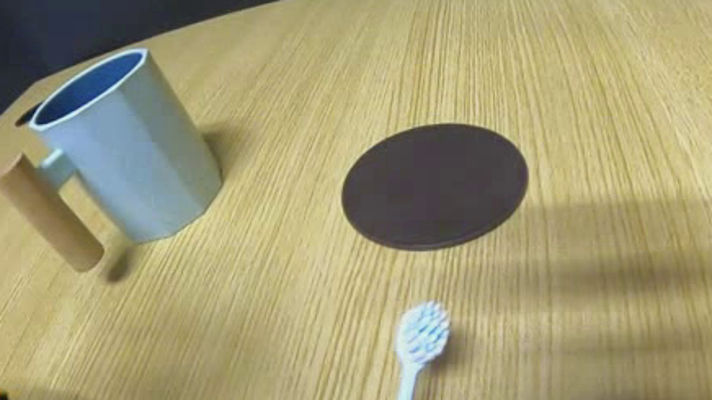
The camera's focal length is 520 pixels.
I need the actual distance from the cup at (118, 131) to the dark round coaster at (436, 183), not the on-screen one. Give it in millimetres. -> The distance is about 149 millimetres.
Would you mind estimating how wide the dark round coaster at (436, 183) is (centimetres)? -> Something like 9 centimetres.
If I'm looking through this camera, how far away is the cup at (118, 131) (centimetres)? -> About 21 centimetres from the camera.
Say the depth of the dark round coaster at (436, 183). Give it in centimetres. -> Its depth is about 23 centimetres.
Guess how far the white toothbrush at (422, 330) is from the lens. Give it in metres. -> Maybe 0.18 metres.
